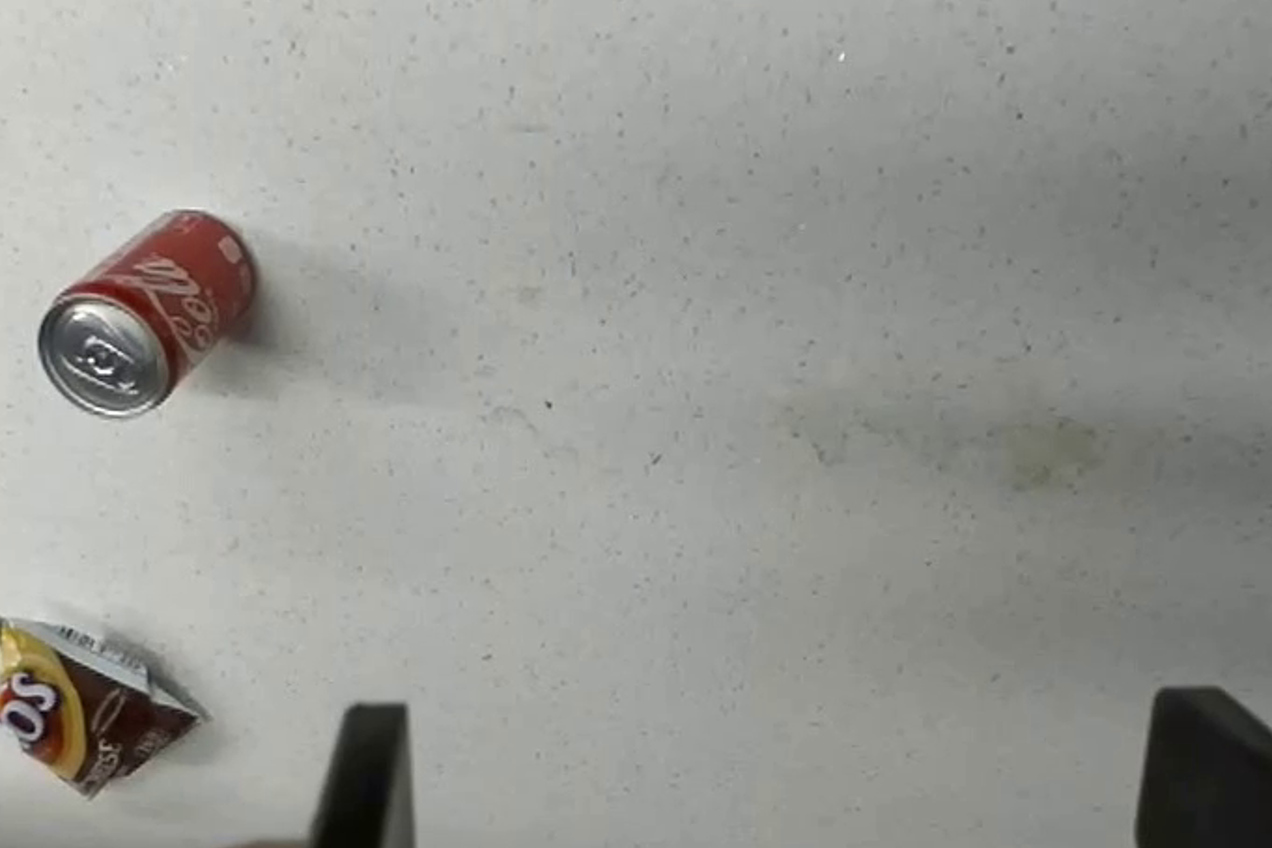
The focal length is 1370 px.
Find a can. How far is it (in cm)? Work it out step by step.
Position in the image: (146, 312)
Endpoints: (105, 260), (193, 367)
Apparent size = sqrt((193 - 105)^2 + (367 - 260)^2) = 139 px
Actual size: about 5.3 cm
Depth = focal length * actual size / apparent size = 1370 * 5.3 / 139 = 52.2 cm
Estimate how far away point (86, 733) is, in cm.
75.6
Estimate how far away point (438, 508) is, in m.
0.675
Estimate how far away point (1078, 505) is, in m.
0.607
